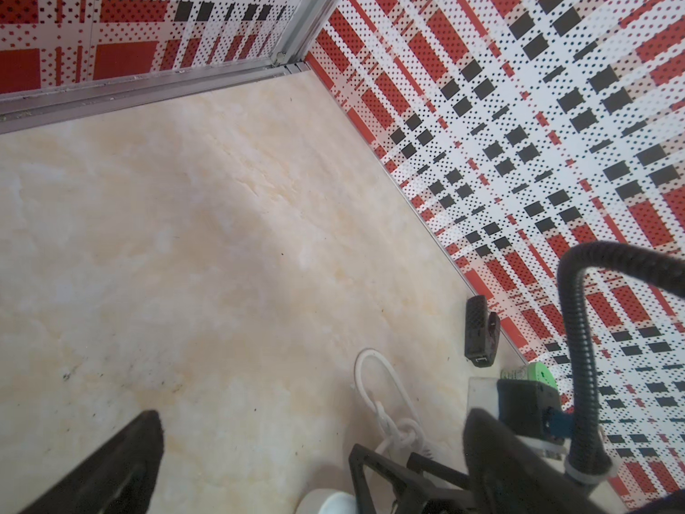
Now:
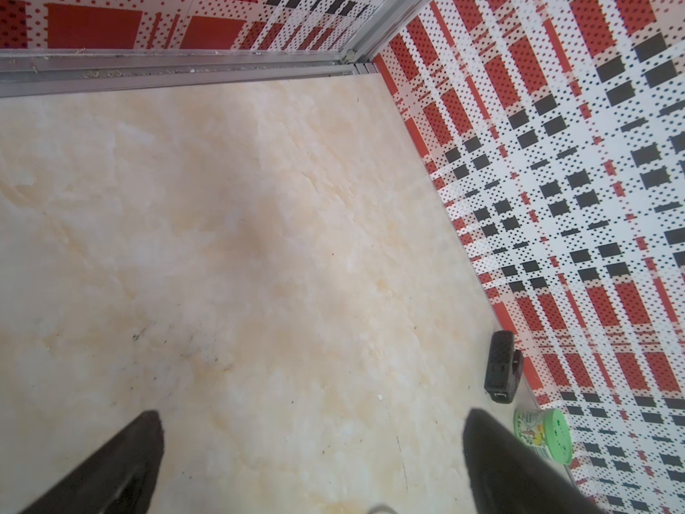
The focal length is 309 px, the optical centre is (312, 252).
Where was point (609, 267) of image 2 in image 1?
[562, 214]
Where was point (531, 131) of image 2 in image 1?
[464, 99]
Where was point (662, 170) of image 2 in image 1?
[588, 111]
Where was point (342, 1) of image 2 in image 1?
[256, 6]
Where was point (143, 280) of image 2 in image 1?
[69, 317]
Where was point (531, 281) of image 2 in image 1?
[495, 243]
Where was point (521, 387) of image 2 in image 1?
[502, 348]
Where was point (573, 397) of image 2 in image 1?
[558, 347]
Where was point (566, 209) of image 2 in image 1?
[512, 167]
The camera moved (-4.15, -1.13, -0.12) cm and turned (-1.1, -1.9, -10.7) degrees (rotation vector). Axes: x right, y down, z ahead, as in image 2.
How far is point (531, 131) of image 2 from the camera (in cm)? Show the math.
Same point in image 1: (464, 99)
Lens distortion: small, but non-square pixels can throw off triangulation
Depth by eye ≈ 45.2 cm
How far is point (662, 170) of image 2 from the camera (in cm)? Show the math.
Same point in image 1: (588, 111)
Lens distortion: small, but non-square pixels can throw off triangulation
Depth by eye ≈ 38.5 cm
